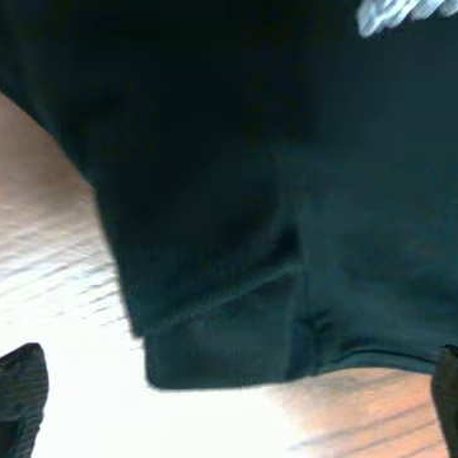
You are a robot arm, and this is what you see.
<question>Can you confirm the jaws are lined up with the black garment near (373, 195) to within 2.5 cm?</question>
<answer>No</answer>
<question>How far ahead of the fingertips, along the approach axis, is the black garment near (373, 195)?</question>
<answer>The black garment near (373, 195) is 0.088 m ahead.</answer>
